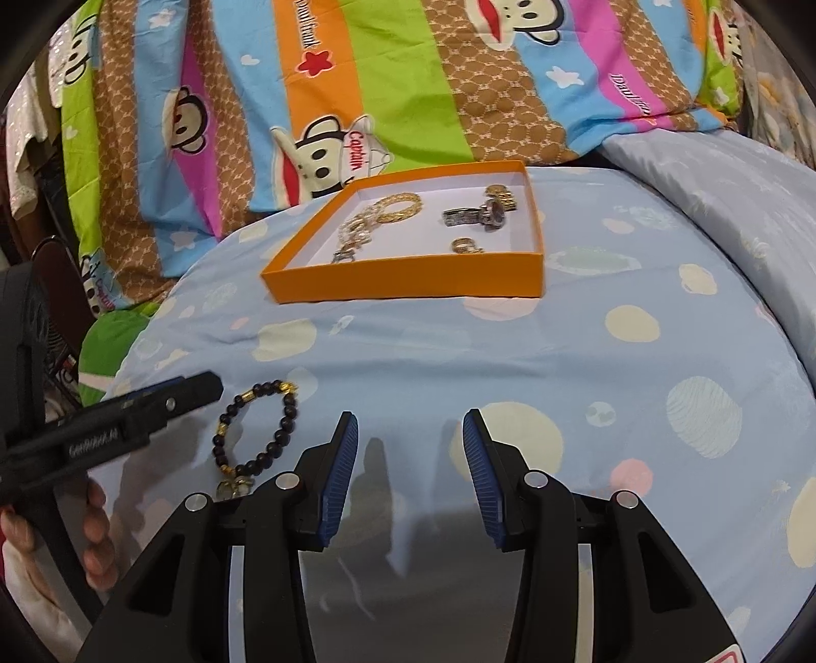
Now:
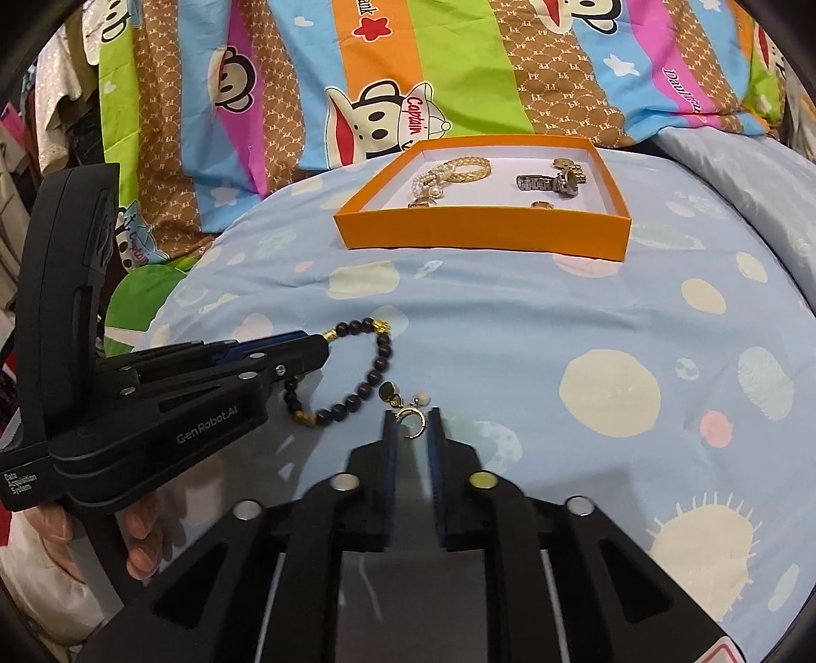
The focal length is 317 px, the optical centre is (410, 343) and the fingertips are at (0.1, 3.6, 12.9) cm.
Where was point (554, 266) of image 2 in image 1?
[464, 312]
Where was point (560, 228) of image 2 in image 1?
[471, 271]
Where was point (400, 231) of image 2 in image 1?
[320, 286]
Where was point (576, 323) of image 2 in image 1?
[475, 376]
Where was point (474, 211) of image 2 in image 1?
[385, 263]
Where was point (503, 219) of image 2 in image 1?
[413, 268]
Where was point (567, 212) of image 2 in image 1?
[472, 256]
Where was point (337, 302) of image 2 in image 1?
[259, 363]
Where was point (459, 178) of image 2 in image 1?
[387, 218]
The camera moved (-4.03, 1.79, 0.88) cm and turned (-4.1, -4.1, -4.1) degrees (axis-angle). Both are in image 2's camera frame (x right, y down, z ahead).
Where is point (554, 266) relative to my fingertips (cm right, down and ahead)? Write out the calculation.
In image 1: (464, 312)
Lens distortion: too large to triangulate
Estimated depth ≈ 17.1 cm
Right of the camera ≈ 8.6 cm
Down from the camera ≈ -4.6 cm
From the fingertips = (right, down, depth) - fingertips = (8.6, -4.6, 17.1) - (0.1, 3.6, 12.9) = (8.5, -8.2, 4.2) cm
Between the fingers? no
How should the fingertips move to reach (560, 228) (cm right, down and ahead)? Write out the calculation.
In image 1: (471, 271)
Lens distortion: too large to triangulate
Estimated depth ≈ 16.4 cm
Right of the camera ≈ 8.9 cm
Down from the camera ≈ -6.8 cm
From the fingertips = (right, down, depth) - fingertips = (8.9, -6.8, 16.4) - (0.1, 3.6, 12.9) = (8.8, -10.4, 3.5) cm
Between the fingers? no
